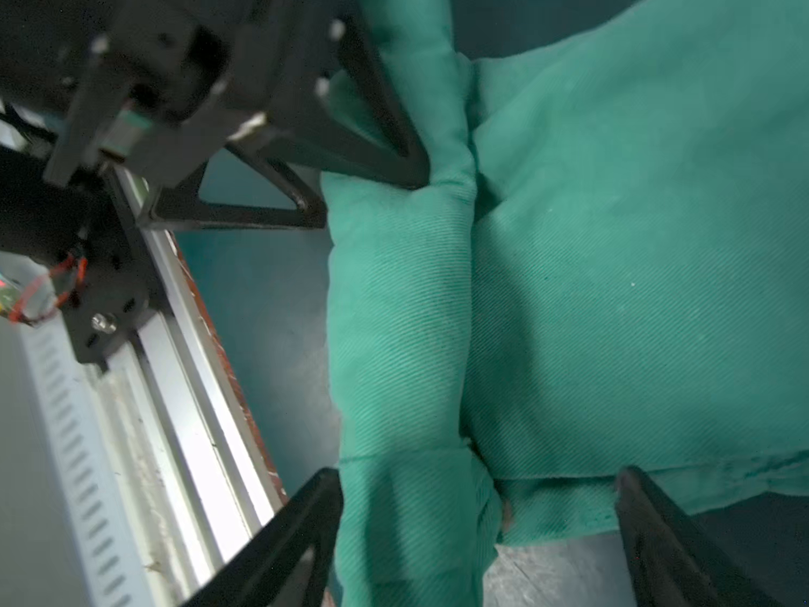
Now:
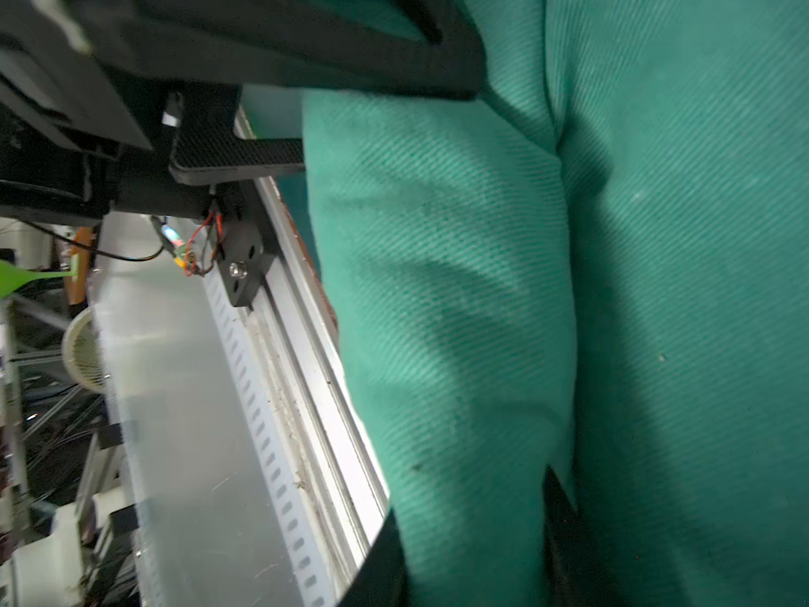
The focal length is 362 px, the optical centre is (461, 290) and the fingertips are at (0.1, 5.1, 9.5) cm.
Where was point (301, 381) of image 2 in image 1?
[173, 446]
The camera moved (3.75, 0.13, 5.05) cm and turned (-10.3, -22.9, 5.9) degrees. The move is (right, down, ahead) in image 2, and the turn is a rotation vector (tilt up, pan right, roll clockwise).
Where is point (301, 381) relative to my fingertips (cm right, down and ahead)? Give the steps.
Match in image 1: (173, 446)
Lens distortion: small
Corrected for the turn = (173, 446) rotated by (10.3, 22.9, -5.9) degrees = (378, 368)
Disparity in x = 378 − 301 = 77 px
Pixels from centre = 378 − 461 = -83 px
Depth = (focal length × move right − pixels from centre × move ahead) / disparity = (362 × 3.75 − (-83) × 5.05) / 77 = (1357.5 − (-419.15)) / 77 = 1776.65 / 77 = 23.1 cm
Right of the camera ≈ -10.2 cm
Down from the camera ≈ 5.4 cm
Offset = (right, down, depth) − fingertips = (-10.2, 5.4, 23.1) − (0.1, 5.1, 9.5) = (-10.3, 0.3, 13.6) cm
Would closing now pinch that exact spot? no
